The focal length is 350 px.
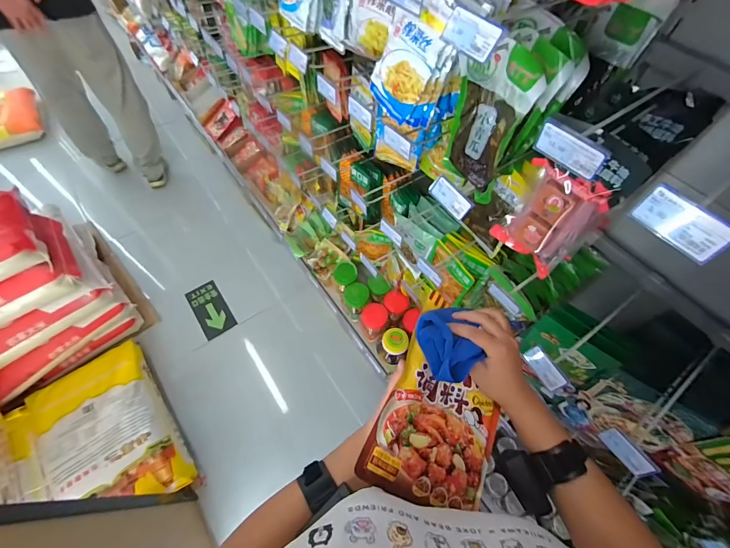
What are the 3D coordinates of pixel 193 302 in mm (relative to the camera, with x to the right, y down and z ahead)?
(-838, 137, 1690)

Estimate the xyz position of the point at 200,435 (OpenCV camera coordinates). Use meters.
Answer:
(-0.668, 0.657, 1.405)

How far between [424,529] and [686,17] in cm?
78.8

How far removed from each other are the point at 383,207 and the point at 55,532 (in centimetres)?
112.9

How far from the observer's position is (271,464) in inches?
54.09

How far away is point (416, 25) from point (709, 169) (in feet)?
1.802

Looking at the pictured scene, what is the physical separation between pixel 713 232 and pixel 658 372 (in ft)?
1.612

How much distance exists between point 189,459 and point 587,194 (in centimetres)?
142.8

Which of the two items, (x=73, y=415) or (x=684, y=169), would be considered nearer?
(x=684, y=169)

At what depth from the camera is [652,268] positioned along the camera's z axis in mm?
732

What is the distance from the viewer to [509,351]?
435mm

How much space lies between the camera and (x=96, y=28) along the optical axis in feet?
4.972

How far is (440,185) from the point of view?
621 millimetres

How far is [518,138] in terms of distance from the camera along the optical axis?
0.576 meters

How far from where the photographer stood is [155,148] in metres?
1.978

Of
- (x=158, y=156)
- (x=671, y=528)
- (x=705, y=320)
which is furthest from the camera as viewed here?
(x=158, y=156)

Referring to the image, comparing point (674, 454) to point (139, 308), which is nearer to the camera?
point (674, 454)

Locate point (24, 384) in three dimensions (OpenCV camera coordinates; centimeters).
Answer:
(-128.3, 41.6, 129.9)

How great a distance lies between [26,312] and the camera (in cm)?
118.6

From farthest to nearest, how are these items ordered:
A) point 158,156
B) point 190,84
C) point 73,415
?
point 190,84 → point 158,156 → point 73,415

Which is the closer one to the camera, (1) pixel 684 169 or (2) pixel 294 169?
(1) pixel 684 169

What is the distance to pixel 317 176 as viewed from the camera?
1.430 metres

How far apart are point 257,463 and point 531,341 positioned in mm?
1168
